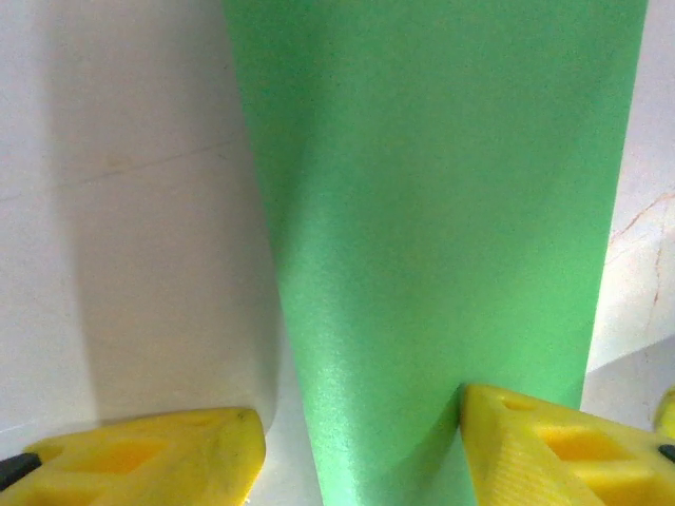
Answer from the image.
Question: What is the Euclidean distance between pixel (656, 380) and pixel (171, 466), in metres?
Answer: About 0.164 metres

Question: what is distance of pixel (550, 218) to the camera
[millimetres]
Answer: About 94 millimetres

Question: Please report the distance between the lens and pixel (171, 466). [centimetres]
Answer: About 6.2 centimetres

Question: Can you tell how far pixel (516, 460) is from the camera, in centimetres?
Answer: About 6.7 centimetres

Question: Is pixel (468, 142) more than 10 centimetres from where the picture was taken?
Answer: Nope

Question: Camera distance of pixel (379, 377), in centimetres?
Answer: About 8.8 centimetres

